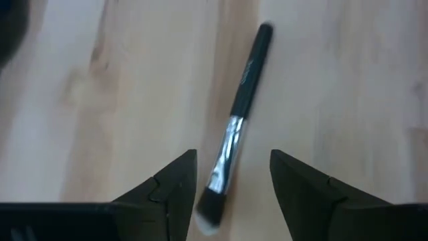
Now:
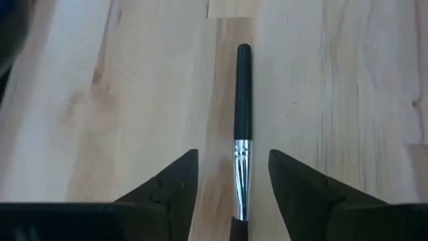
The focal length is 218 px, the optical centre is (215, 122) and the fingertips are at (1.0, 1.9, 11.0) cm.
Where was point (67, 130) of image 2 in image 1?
[64, 110]
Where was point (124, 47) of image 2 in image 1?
[124, 25]
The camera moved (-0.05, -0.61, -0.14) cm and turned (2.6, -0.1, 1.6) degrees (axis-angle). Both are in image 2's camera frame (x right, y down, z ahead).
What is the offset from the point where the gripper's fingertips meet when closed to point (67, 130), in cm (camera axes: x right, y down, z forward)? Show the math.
In image 1: (64, 110)
Lens distortion: small
Corrected for the turn = (64, 110) rotated by (-2.6, 0.1, -1.6) degrees = (65, 124)
Parallax in y = 124 - 130 = -6 px, too small to triangulate
Estimated depth ≈ 18.1 cm
Right of the camera ≈ -12.5 cm
Down from the camera ≈ 0.6 cm
From the fingertips = (right, down, depth) - fingertips = (-12.5, 0.6, 18.1) - (1.0, 1.9, 11.0) = (-13.5, -1.3, 7.1) cm
Is that point where the fingertips would close? no
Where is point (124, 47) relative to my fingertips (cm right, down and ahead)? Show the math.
In image 1: (124, 25)
Lens distortion: small
Corrected for the turn = (124, 25) rotated by (-2.6, 0.1, -1.6) degrees = (124, 39)
Parallax in y = 39 - 47 = -8 px, too small to triangulate
Estimated depth ≈ 18.3 cm
Right of the camera = (x - centre x) · depth / focal length = (124 - 215) · 18.3 / 218 = -7.6 cm
Down from the camera = (y - centre y) · depth / focal length = (47 - 122) · 18.3 / 218 = -6.3 cm
From the fingertips = (right, down, depth) - fingertips = (-7.6, -6.3, 18.3) - (1.0, 1.9, 11.0) = (-8.6, -8.2, 7.3) cm
Is that point where the fingertips would close? no
